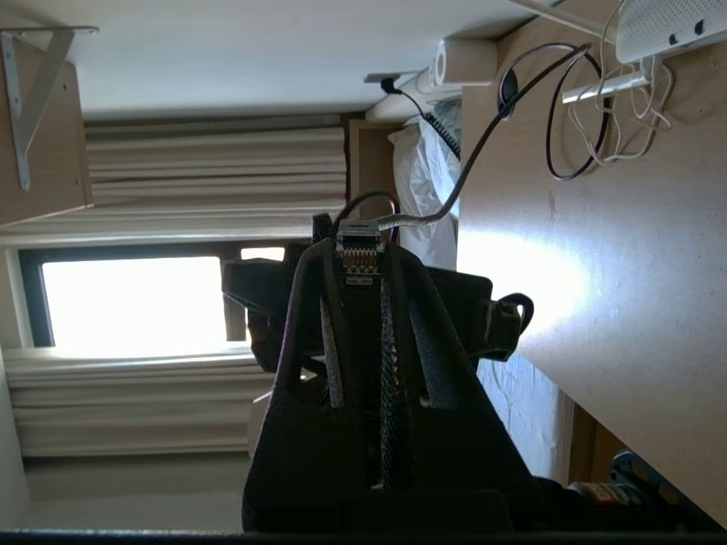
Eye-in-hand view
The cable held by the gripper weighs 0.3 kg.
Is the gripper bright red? No, it's black.
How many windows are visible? One window.
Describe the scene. A black gripper holds a clear cable connector in a room, with the view turned sideways. A light-coloured desk with cables and a white device is on the right. On the left, pale curtains hang around a bright window.
Given 7 meters, is the spot at (219, 327) nearer the camera than that? Format: JSON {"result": true}
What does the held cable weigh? The held cable weighs 0.3 kg.
Estimate the camera's range to the router at pixel (687, 23). Use meters. Round it. Format: JSON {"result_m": 0.4}
